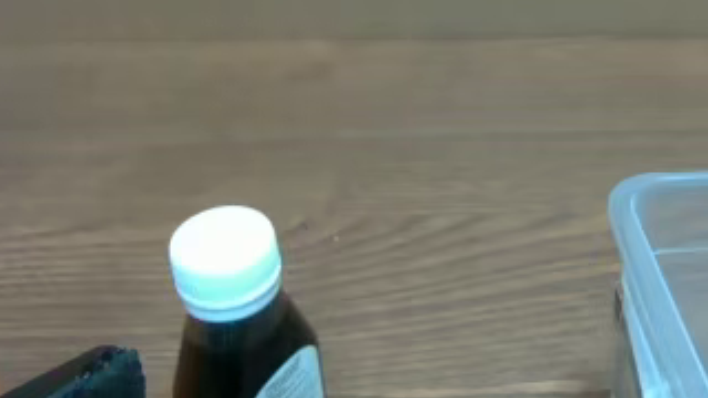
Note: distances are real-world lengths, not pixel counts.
Prompt: Distance, point (315, 304) to point (430, 237)? No need to be exact.
Response: 7 cm

Prompt: closer to camera: point (430, 237) or point (377, 127)?
Response: point (430, 237)

Prompt: Find out if point (401, 60) is farther than 140 cm from the camera
Response: no

Prompt: Give an estimate of the distance between point (605, 330) and point (377, 127). No need to be exact.
Response: 22 cm

Prompt: How much distance separates the camera from point (96, 217)? No need to be exact.
Response: 43 cm

Prompt: Taking depth into account, what's the distance between point (100, 149) and point (96, 217)? No need to be exact.
Response: 8 cm

Prompt: What depth does the camera see point (605, 330) at? No need to be exact.
Response: 32 cm

Prompt: distance from camera to point (100, 149)? No need to be exact.
Response: 49 cm

